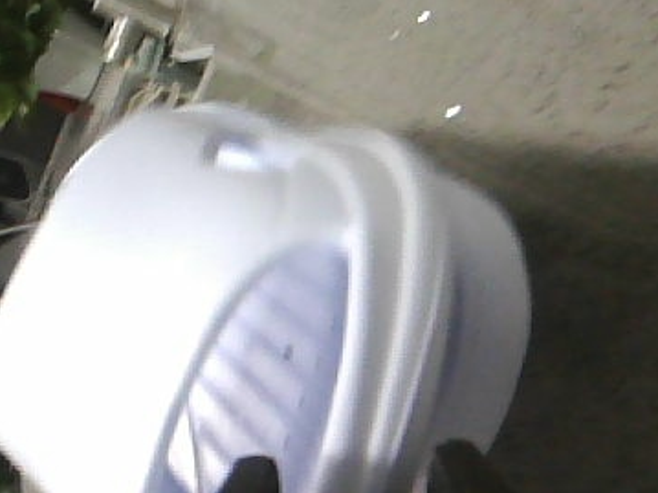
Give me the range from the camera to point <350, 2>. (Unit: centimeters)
52.2 cm
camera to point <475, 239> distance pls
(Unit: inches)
6.8 in
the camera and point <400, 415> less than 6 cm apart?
no
